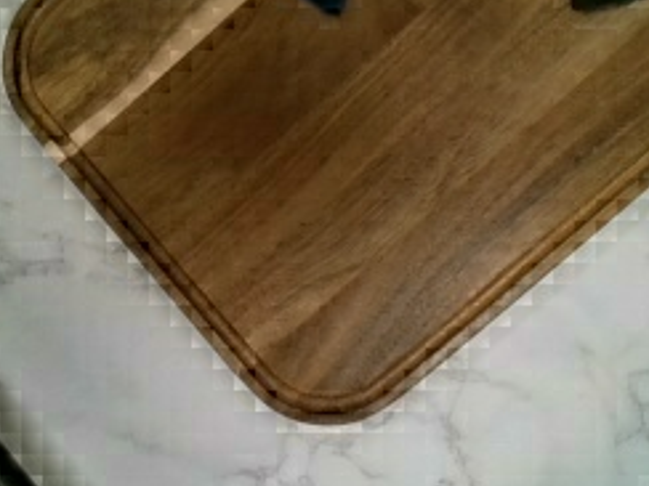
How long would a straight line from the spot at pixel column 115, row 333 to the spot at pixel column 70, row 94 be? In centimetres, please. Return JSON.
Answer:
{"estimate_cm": 14.1}
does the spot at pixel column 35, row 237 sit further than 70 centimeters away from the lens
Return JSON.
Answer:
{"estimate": false}
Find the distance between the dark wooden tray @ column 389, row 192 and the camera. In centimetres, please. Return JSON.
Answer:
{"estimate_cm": 45.0}
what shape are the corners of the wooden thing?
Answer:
they're smoothly rounded.
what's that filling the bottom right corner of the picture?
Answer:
it's a white surface with grey marble-like veins.
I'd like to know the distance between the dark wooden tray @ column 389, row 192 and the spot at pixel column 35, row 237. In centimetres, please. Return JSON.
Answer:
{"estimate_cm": 20.8}
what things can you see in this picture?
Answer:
there's a brown wooden board on a white marble-look surface, plus bits of dark objects at the top edge and bottom left corner.
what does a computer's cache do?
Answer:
it keeps recently or often used data close at hand so the computer can get to it faster.
